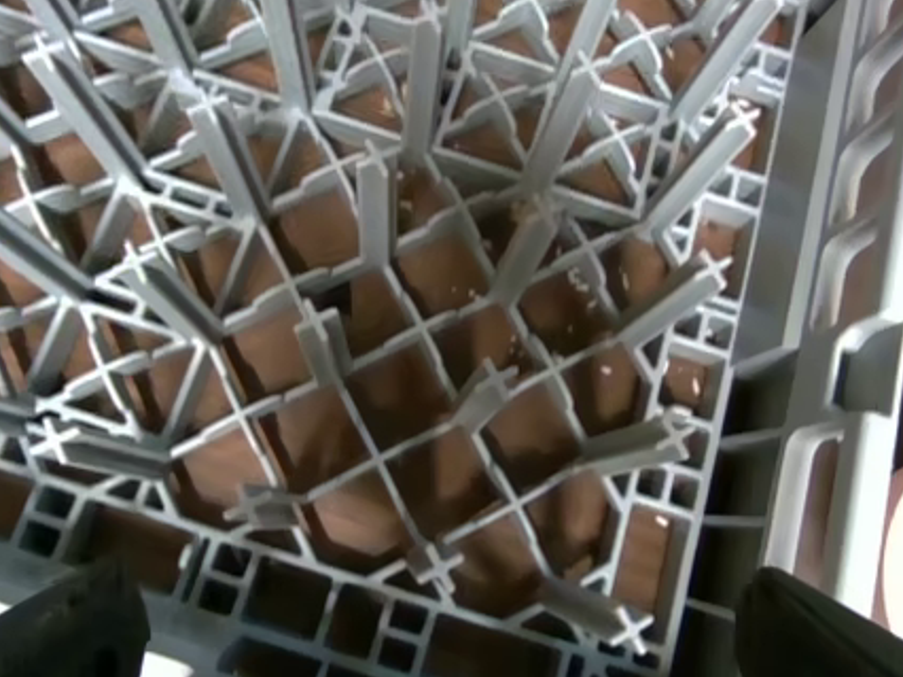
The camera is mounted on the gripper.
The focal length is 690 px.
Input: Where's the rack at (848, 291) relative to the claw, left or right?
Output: right
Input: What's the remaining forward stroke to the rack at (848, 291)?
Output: 14.1 cm
